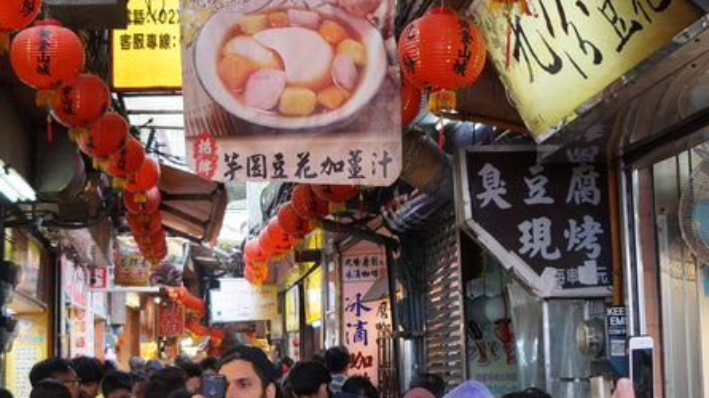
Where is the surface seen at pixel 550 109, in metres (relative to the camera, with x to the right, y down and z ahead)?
(1.20, -0.56, 7.61)

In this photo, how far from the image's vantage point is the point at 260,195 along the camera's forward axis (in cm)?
2315

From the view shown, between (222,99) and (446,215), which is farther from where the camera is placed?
(446,215)

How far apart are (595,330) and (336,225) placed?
6457mm

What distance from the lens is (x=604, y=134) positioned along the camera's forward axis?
26.0 feet

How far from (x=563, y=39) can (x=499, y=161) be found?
1611 millimetres

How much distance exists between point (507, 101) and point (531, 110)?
2.42ft

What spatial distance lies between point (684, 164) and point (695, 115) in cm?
117

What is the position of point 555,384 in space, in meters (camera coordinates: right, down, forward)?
(1.45, 1.35, 8.99)

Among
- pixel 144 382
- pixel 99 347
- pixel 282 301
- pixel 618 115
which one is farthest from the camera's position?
pixel 282 301

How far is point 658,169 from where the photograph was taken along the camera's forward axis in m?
8.44

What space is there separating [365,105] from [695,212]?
87.6 inches

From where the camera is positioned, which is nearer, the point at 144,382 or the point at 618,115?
the point at 618,115

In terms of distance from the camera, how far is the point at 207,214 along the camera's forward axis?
18943 mm

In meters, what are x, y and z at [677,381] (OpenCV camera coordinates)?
(2.12, 1.20, 8.20)

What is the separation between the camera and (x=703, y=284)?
843 centimetres

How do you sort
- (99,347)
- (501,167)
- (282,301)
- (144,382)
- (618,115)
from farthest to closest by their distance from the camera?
(282,301)
(99,347)
(144,382)
(501,167)
(618,115)

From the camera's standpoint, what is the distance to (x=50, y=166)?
14351mm

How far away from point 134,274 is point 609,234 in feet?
60.1

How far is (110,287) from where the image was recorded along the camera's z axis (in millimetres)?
26183

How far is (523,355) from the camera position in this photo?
9944 mm

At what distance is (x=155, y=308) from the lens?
130ft
